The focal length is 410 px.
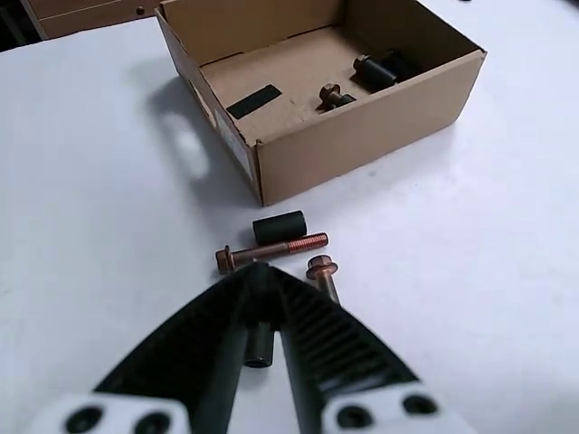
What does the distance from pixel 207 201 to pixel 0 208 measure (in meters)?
0.15

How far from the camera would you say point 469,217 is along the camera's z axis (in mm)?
288

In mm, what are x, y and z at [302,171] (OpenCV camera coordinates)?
(9, -32, 285)

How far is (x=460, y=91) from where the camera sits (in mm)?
311

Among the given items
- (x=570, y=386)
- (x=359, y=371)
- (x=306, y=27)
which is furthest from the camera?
(x=306, y=27)

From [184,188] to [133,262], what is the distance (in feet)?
0.22

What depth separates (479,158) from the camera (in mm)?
320

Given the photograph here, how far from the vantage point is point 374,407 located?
76 millimetres

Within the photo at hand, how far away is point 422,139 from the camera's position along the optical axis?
1.095 ft

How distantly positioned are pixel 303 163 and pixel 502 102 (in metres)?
0.20

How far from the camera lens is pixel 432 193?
0.986 feet

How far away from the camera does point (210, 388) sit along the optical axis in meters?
0.08

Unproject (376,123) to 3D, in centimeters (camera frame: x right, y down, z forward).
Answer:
(6.1, -6.6, 28.8)

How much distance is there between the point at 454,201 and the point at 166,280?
0.21 m

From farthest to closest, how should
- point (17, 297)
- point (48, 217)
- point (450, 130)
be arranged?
point (450, 130), point (48, 217), point (17, 297)

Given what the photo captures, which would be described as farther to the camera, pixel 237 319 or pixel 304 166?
pixel 304 166

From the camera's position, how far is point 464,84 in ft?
1.00

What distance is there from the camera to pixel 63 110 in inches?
14.08

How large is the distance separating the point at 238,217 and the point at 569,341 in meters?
0.22

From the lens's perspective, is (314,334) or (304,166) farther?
(304,166)

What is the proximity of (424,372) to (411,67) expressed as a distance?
251 millimetres

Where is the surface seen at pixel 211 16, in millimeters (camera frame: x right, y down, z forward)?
(-69, -176, 362)
